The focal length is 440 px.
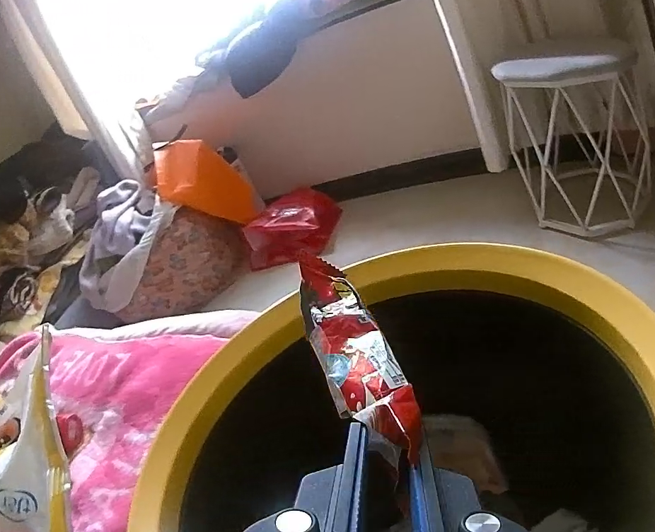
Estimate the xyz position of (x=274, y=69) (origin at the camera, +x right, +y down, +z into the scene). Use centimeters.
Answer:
(-19.6, -67.7, 138.3)

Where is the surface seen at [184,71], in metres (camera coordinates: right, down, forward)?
(-0.625, -0.845, 1.664)

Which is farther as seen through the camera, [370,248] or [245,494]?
[370,248]

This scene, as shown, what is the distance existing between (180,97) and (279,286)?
924 mm

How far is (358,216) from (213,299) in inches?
24.23

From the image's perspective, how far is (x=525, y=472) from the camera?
0.239 metres

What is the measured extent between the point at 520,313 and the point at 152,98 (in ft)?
6.482

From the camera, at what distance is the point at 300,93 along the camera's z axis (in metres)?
1.457

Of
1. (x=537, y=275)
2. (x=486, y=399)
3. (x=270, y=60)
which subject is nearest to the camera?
(x=537, y=275)

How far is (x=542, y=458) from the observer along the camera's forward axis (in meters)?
0.228

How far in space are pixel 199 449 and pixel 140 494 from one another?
0.150 feet

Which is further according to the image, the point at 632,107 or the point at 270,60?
the point at 270,60

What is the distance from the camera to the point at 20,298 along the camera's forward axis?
4.770 ft

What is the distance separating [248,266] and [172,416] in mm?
1456

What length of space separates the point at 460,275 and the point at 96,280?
155.0 centimetres

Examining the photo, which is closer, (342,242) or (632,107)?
(632,107)

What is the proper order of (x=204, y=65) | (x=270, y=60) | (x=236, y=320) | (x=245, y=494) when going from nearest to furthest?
(x=245, y=494) → (x=236, y=320) → (x=270, y=60) → (x=204, y=65)

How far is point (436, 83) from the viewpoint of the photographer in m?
1.257

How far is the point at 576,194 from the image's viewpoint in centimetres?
101.6

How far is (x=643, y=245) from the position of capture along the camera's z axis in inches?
32.19

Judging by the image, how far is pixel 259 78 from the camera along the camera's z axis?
1436 millimetres

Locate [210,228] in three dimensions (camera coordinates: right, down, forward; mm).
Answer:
(-435, -148, 1574)

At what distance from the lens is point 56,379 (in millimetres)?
437
